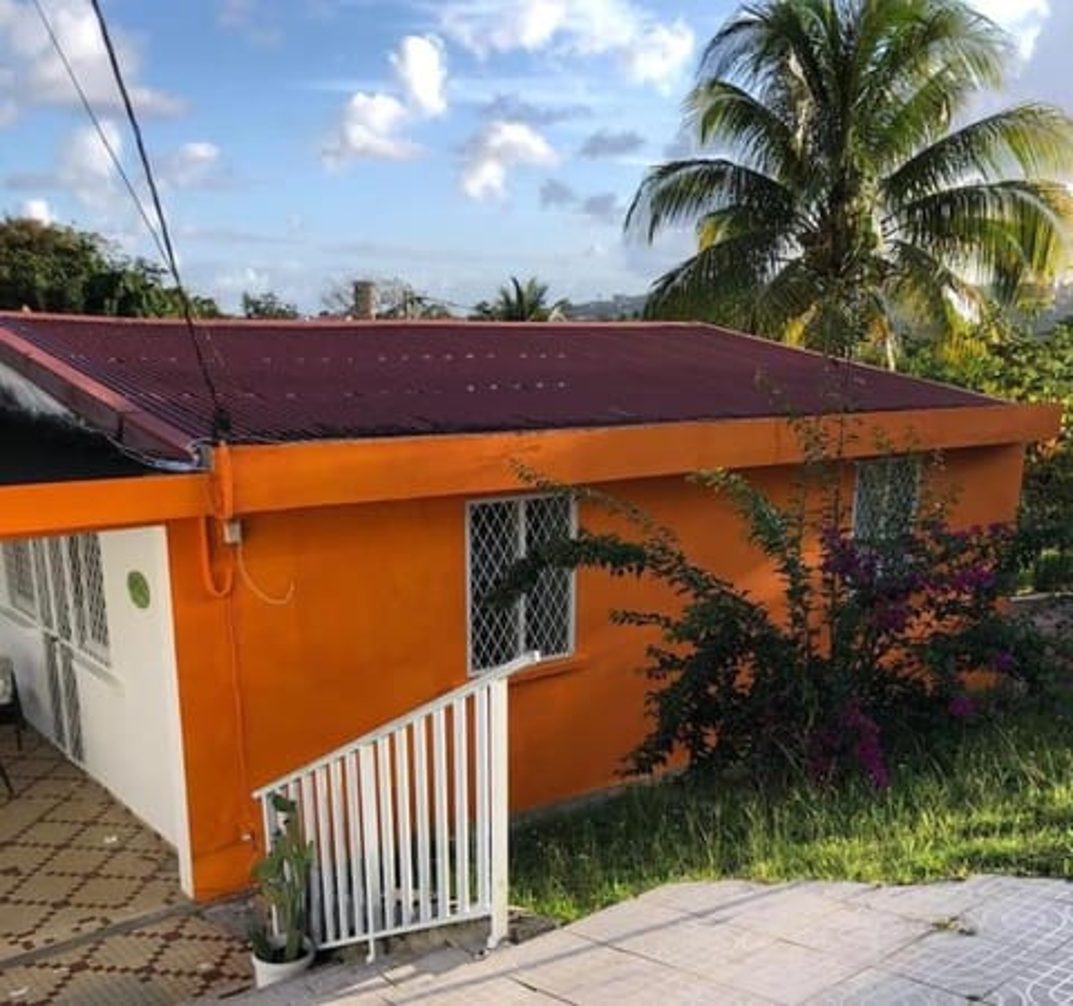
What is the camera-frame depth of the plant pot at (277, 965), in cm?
479.3
